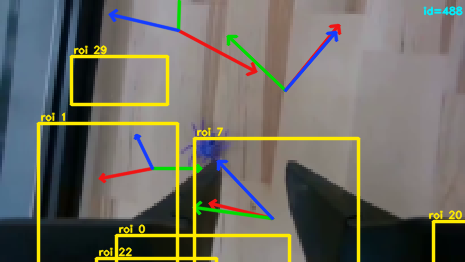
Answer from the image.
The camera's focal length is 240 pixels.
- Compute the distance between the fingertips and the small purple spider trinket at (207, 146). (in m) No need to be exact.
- 0.05 m.
